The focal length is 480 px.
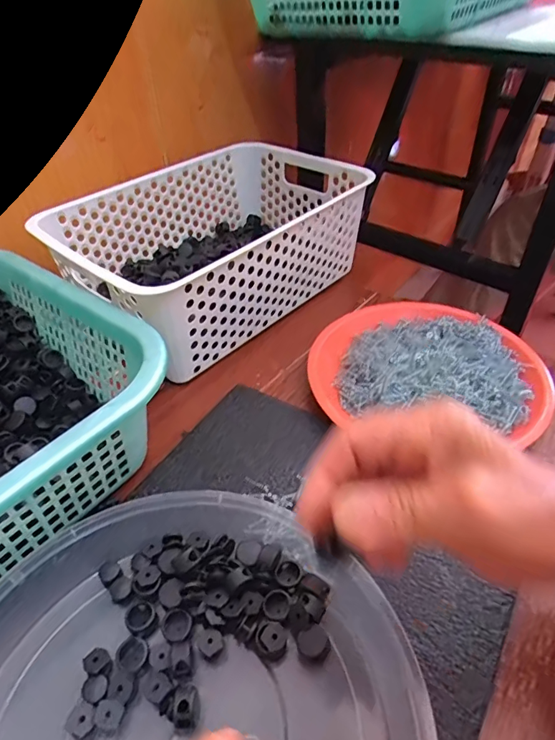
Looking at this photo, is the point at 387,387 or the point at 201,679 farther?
the point at 387,387

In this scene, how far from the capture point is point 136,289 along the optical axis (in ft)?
1.135

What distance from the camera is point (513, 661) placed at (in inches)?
10.53

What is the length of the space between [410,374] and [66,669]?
302 mm

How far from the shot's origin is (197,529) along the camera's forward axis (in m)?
0.308

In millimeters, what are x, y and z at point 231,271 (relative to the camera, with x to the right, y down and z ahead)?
(-38, -81, 394)

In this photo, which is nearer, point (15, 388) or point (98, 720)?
point (98, 720)

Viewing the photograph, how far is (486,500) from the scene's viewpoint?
0.579 feet

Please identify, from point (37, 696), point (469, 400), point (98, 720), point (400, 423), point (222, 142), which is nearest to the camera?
point (400, 423)

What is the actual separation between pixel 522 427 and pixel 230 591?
0.239 m

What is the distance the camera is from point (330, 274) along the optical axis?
52.0cm

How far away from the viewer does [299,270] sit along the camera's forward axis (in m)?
0.470

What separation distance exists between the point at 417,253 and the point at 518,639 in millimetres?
484

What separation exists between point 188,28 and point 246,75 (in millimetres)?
93

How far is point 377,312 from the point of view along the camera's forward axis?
1.506ft

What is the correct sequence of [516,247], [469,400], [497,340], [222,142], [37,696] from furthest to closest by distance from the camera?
[516,247], [222,142], [497,340], [469,400], [37,696]

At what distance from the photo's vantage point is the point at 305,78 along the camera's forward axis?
71.4 cm

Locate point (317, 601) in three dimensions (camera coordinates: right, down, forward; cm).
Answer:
(2.2, 12.9, 26.6)

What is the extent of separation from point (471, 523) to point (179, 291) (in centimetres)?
26.4

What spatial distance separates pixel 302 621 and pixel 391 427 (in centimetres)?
13.3

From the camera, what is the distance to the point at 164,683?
0.243 m

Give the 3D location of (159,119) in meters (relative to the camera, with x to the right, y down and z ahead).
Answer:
(-0.143, -0.303, 0.576)

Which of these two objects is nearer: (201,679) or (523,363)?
(201,679)
